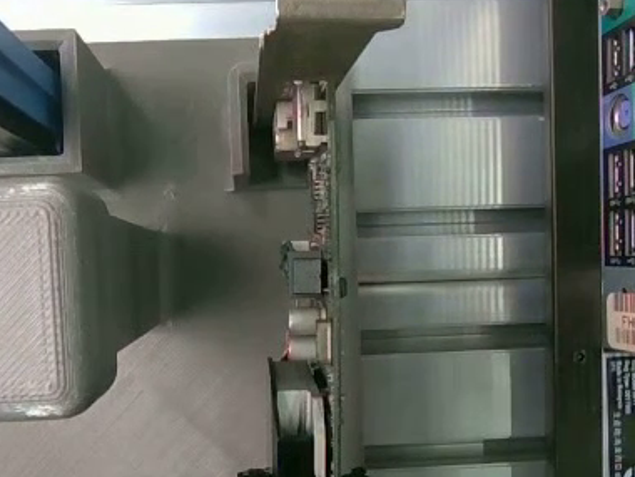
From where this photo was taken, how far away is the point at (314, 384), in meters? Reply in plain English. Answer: Measured from the camera, the point at (314, 384) is 0.144 meters away.
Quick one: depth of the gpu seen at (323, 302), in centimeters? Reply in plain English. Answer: The range from the camera to the gpu seen at (323, 302) is 14.8 centimeters.
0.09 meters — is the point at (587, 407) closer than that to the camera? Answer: Nope
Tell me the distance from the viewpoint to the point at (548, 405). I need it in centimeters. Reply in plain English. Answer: The range from the camera to the point at (548, 405) is 22.3 centimeters.
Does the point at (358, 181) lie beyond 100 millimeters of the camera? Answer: Yep
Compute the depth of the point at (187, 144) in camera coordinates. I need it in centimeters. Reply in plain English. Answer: The range from the camera to the point at (187, 144) is 21.6 centimeters.
